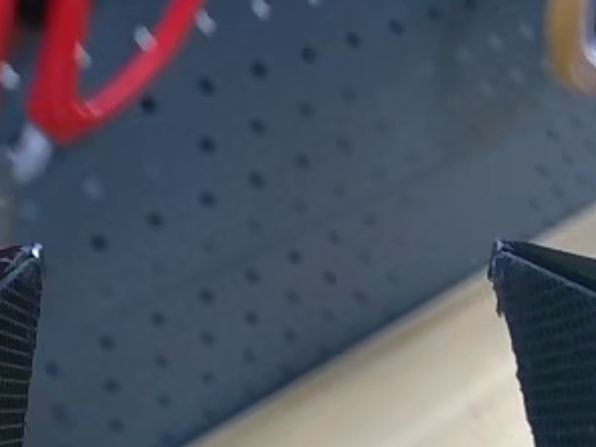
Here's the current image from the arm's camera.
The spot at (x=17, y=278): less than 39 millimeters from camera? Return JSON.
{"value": false}
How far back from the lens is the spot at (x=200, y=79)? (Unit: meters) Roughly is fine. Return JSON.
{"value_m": 0.26}
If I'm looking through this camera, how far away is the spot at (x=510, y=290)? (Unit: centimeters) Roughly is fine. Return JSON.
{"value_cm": 11}
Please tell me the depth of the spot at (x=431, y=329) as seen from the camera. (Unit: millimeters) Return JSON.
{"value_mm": 439}
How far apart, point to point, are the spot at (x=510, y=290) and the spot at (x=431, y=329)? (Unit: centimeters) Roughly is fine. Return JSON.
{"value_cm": 33}
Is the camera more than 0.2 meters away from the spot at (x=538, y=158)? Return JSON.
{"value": true}
